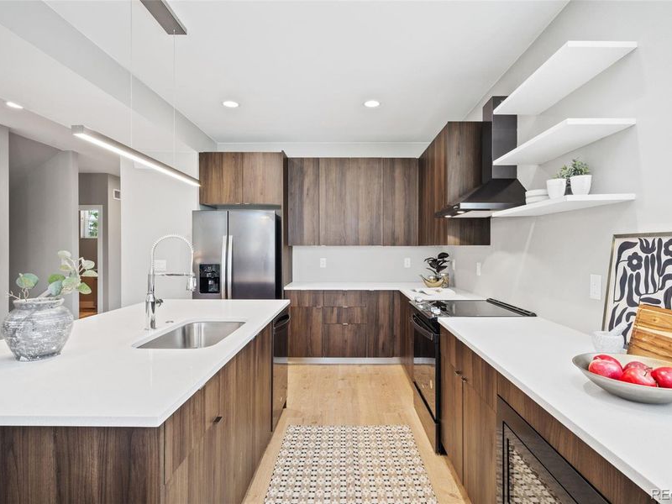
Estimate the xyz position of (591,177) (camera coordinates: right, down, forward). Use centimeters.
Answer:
(120, -35, 170)

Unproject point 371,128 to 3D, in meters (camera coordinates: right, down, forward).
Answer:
(0.40, -1.36, 4.08)

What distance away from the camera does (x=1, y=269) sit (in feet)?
14.7

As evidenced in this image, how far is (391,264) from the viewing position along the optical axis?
4696 millimetres

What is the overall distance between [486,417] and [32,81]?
3.22 m

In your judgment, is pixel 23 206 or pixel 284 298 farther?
pixel 23 206

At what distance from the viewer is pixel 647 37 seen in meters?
1.41

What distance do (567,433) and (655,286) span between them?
78cm

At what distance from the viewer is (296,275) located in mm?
4752

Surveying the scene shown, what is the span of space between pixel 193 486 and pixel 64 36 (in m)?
2.50

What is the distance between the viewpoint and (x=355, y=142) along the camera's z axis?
15.1ft

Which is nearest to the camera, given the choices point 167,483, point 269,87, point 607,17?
point 167,483

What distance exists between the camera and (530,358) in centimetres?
144

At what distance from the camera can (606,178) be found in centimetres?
166

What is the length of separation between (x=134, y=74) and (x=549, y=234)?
124 inches

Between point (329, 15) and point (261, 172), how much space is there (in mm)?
2221

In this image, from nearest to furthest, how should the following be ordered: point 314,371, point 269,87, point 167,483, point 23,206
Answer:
point 167,483 < point 269,87 < point 314,371 < point 23,206

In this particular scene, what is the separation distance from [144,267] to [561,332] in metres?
4.01

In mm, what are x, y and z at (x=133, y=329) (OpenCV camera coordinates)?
(-1005, 386, 1876)

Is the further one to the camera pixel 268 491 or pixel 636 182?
pixel 268 491

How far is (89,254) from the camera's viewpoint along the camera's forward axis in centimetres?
798

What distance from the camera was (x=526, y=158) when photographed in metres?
2.10

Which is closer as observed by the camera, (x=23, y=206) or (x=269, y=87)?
(x=269, y=87)
